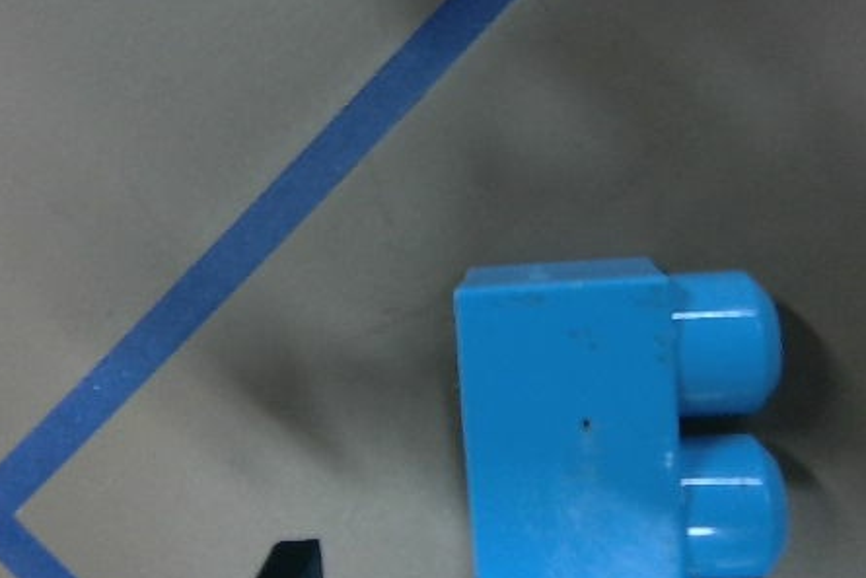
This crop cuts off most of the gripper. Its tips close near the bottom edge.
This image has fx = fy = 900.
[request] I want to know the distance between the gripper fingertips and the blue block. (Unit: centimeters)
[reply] 0.9 cm
